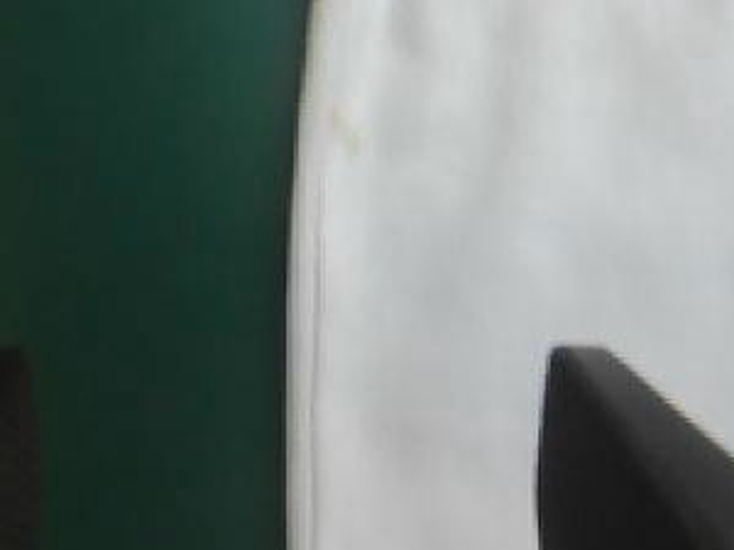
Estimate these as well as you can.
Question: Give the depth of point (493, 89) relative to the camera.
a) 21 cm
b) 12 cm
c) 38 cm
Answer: a

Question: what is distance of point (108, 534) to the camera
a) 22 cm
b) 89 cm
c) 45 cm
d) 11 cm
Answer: a

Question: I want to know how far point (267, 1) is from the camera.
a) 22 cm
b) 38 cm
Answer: a

